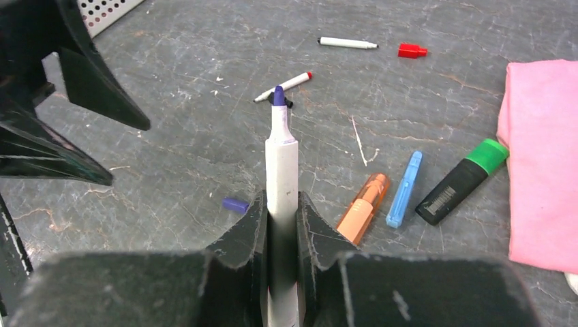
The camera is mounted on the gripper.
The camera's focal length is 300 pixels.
So how far away from us is point [146, 39] in this picture?
52.7 cm
Can you tell how far point [324, 233] is from the camera?
9.3 cm
For this image, is the camera closer to point [49, 154] or not, when compared with point [252, 281]? (Y/N)
N
i need the depth for point [78, 223]
38.8 cm
